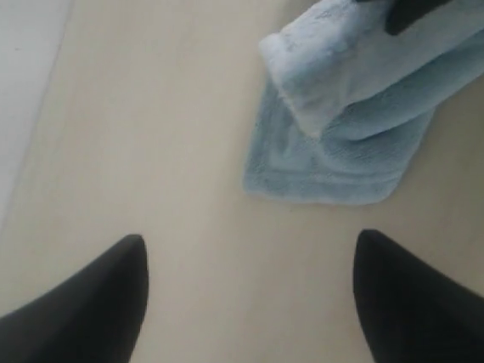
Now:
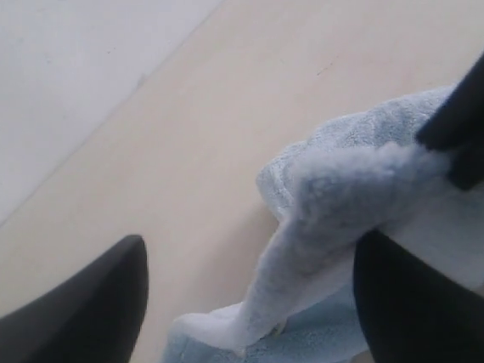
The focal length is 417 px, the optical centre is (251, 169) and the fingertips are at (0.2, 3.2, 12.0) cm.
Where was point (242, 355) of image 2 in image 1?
[317, 135]
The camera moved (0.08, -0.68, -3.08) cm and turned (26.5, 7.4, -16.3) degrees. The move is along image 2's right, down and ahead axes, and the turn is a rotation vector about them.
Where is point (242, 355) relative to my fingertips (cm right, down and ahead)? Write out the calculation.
Match in image 1: (317, 135)
Lens distortion: small
Corrected for the turn = (317, 135) rotated by (-26.5, -7.4, 16.3) degrees = (244, 347)
Disparity in y = 347 − 355 = -8 px, too small to triangulate
Depth ≈ 30.8 cm
Right of the camera = (x − centre x) × depth ÷ focal length = (242 − 251) × 30.8 ÷ 417 = -0.7 cm
Down from the camera = (y − centre y) × depth ÷ focal length = (355 − 169) × 30.8 ÷ 417 = 13.7 cm
Offset = (right, down, depth) − fingertips = (-0.7, 13.7, 30.8) − (0.2, 3.2, 12.0) = (-0.9, 10.5, 18.8) cm
Would closing now pinch that exact spot? no
